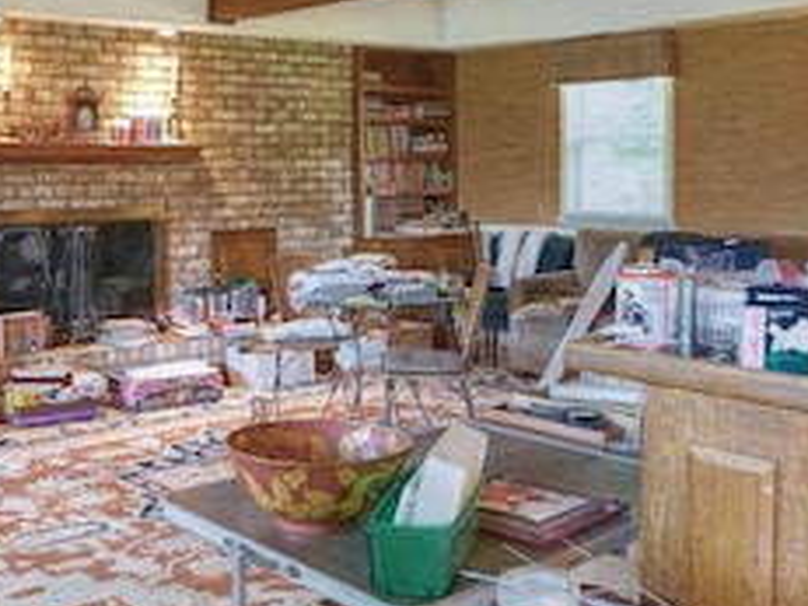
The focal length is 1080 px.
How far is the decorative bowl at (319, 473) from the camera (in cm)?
199.5
